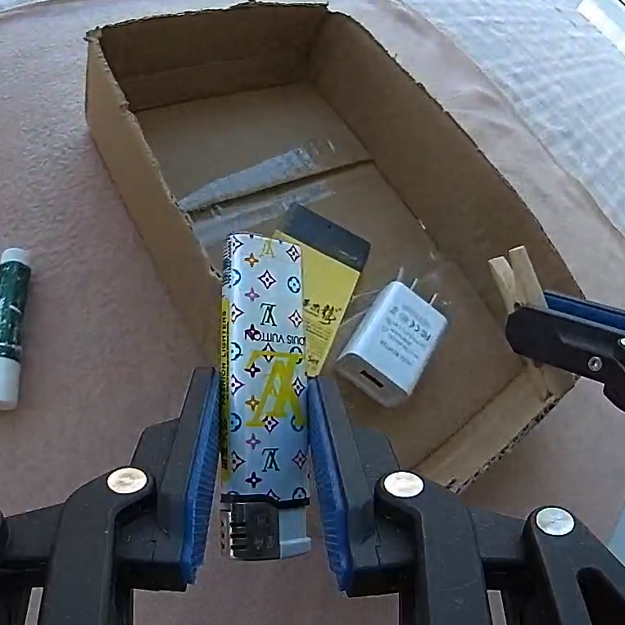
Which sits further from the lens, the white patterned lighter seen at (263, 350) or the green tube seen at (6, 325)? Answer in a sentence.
As for the green tube seen at (6, 325) and the white patterned lighter seen at (263, 350), the farther away is the green tube.

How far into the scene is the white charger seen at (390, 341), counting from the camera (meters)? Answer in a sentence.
Seen from the camera, the white charger seen at (390, 341) lies at a depth of 0.219 m.

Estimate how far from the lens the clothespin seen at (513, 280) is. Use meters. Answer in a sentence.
Looking through the camera, the clothespin seen at (513, 280) is about 0.170 m away.

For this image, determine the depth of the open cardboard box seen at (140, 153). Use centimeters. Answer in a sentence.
Along the camera's viewing axis, the open cardboard box seen at (140, 153) is 19.6 cm out.

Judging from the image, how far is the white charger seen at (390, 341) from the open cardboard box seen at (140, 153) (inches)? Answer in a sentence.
The estimated distance from the open cardboard box seen at (140, 153) to the white charger seen at (390, 341) is 5.3 in.

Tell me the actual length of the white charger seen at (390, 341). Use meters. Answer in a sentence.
The maximum extent of the white charger seen at (390, 341) is roughly 0.053 m.

